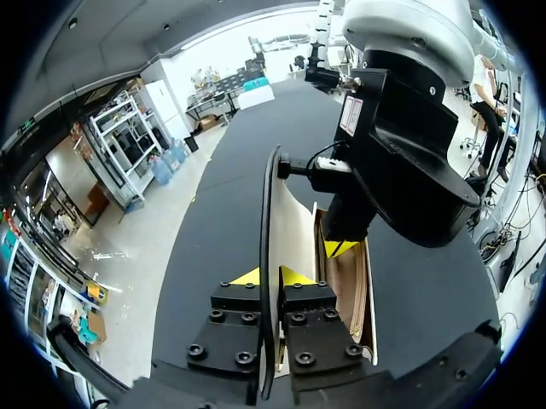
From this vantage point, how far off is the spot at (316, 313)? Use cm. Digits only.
7.3

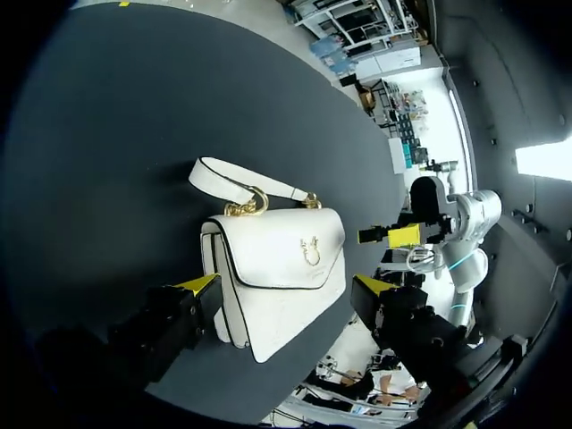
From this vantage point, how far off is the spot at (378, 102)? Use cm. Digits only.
413.0

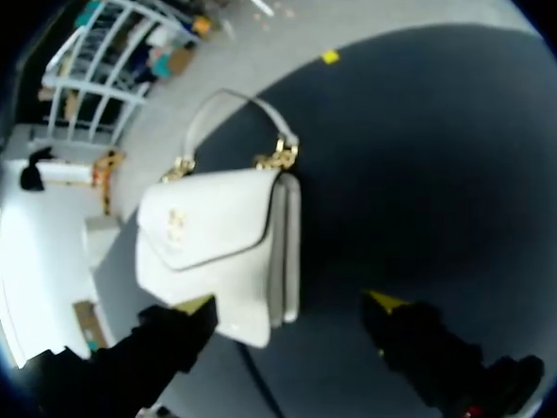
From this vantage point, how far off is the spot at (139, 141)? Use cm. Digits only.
202.2

